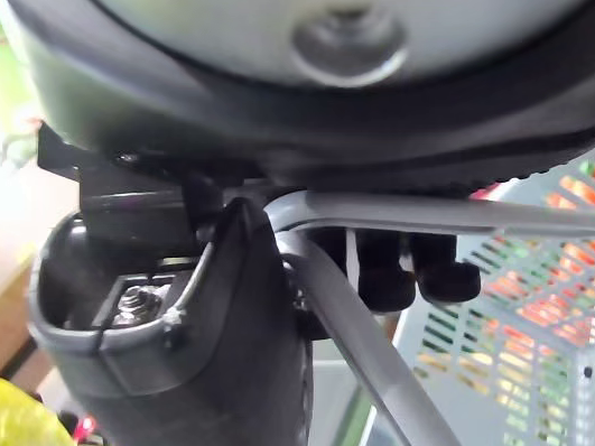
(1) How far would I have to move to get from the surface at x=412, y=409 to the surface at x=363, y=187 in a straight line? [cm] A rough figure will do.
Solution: about 5cm
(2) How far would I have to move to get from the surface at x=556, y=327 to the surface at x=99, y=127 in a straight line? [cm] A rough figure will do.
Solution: about 37cm
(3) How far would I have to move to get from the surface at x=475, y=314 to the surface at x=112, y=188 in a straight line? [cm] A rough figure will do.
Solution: about 31cm
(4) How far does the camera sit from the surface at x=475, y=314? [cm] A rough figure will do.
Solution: about 29cm
